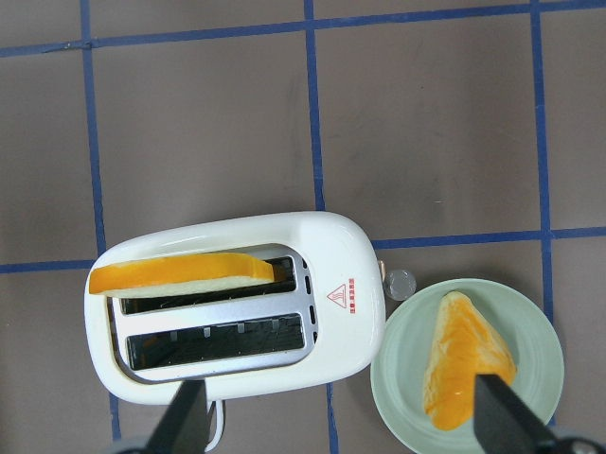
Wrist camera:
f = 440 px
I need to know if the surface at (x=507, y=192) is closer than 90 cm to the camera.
Yes
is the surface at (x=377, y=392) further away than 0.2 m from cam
Yes
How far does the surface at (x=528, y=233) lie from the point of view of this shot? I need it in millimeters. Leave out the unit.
472
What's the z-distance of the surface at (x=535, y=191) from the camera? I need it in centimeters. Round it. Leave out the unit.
47
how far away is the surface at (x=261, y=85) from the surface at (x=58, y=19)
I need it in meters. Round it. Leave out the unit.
0.24
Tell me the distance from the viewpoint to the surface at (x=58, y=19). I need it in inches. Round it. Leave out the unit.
19
